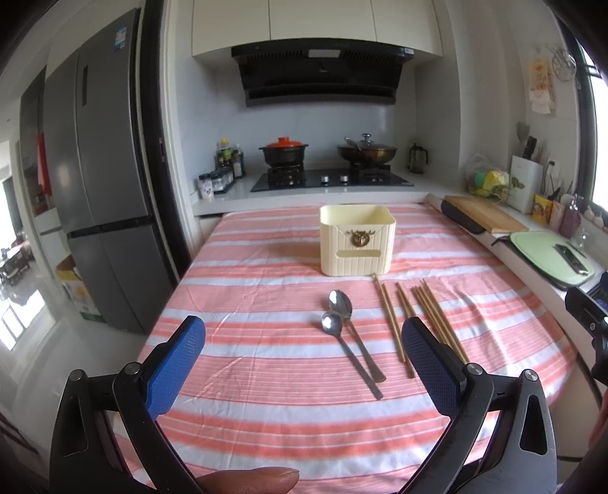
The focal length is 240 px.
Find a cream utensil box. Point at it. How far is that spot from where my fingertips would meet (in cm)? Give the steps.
Where the fingertips would meet: pixel (301, 312), depth ≈ 13.1 cm
Cream utensil box: pixel (357, 234), depth ≈ 46.1 cm
Ahead = object depth − fingertip depth = 46.1 − 13.1 = 33.0 cm
Right of the fingertips ≈ 11.2 cm
Down from the fingertips ≈ -6.9 cm
Straight-line distance = √(ahead² + right² + down²) = √(33.0² + 11.2² + (-6.9)²) = 35.5 cm
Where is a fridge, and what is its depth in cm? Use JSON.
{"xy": [110, 181], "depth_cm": 76.5}
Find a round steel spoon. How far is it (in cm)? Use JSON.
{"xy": [341, 304], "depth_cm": 41.7}
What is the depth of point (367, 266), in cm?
50.0
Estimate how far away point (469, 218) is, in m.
0.632
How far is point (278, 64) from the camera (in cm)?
92.6
